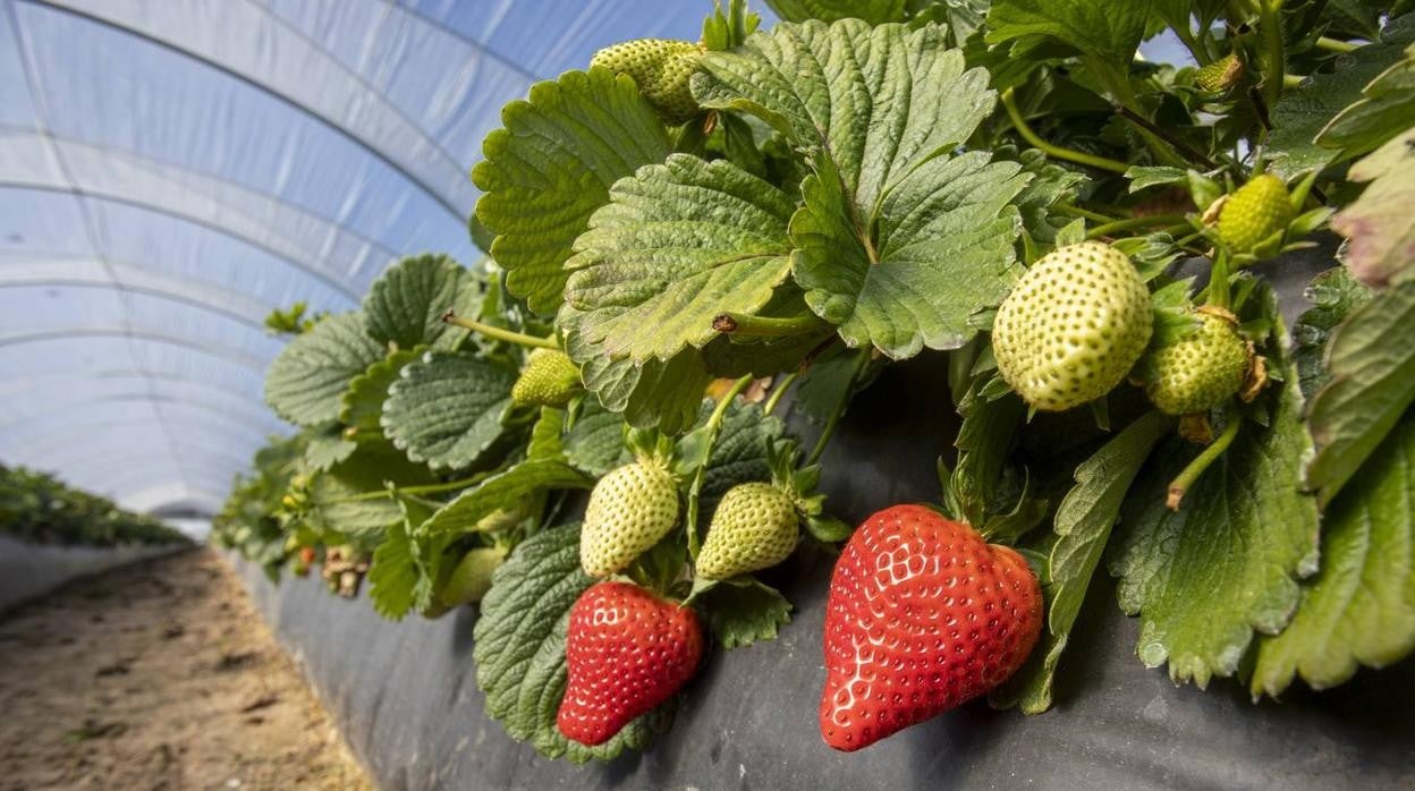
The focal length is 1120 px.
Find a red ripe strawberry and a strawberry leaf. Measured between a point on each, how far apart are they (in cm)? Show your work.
Red ripe strawberry: pixel (920, 624), depth ~ 21.4 cm
Strawberry leaf: pixel (1220, 546), depth ~ 19.5 cm
Gap across the image ~ 5.2 cm
Depth gap = 21.4 - 19.5 = 1.9 cm
Straight-line distance = sqrt(gap across the image**2 + depth gap**2) = sqrt(5.2**2 + 1.9**2) = 5.5 cm
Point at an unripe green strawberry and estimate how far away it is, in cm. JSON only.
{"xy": [1073, 325], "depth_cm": 18.3}
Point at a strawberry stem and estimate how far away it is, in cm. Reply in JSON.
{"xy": [706, 454], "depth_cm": 29.8}
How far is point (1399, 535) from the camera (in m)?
0.164
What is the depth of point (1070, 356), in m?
0.182
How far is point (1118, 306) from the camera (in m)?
0.182
